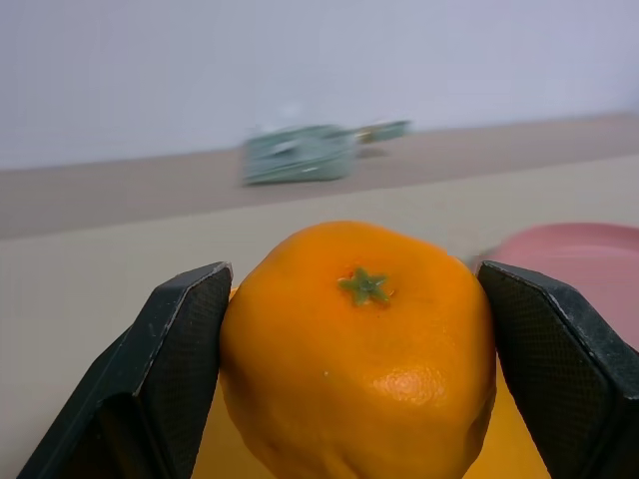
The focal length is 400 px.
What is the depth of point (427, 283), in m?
0.08
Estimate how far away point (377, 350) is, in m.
0.07
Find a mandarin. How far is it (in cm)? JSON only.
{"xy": [359, 349], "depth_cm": 7.3}
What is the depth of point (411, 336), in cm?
7.5
